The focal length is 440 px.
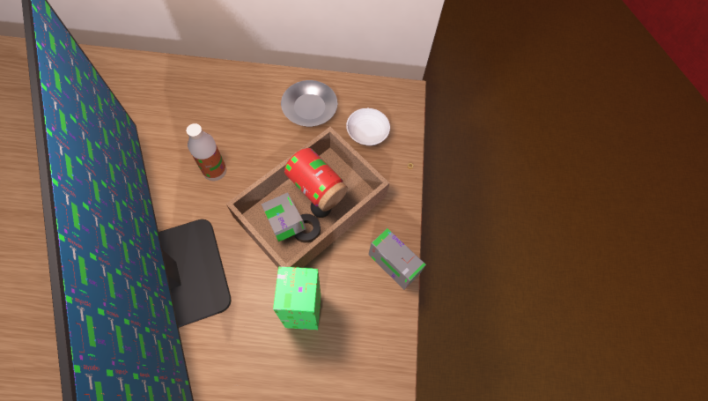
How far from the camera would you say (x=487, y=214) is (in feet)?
6.830

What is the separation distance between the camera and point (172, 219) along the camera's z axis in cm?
101.6

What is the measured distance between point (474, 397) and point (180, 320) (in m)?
1.296

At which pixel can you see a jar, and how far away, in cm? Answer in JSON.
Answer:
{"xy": [315, 179], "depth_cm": 93.0}

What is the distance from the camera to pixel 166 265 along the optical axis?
2.893 feet

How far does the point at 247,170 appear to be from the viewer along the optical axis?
107.6 centimetres

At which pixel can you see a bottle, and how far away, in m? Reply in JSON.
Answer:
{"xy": [205, 153], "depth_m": 0.950}

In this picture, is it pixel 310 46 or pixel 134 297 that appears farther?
pixel 310 46

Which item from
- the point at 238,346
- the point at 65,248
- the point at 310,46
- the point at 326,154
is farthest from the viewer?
the point at 310,46

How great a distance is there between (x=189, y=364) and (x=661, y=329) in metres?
1.948

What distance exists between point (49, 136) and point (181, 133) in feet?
1.964

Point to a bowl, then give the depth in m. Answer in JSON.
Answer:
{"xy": [368, 126], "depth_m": 1.138}

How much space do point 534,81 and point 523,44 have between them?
26.5cm

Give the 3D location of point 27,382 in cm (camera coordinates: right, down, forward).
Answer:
(-63.2, 35.1, 86.6)

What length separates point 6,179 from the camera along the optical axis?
1039mm

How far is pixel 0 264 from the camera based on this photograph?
0.957m

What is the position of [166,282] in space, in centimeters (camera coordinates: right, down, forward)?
(-33.9, 14.8, 80.7)

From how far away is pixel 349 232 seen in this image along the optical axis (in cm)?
102.2

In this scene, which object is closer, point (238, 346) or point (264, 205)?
point (238, 346)

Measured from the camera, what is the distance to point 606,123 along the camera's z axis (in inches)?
91.67
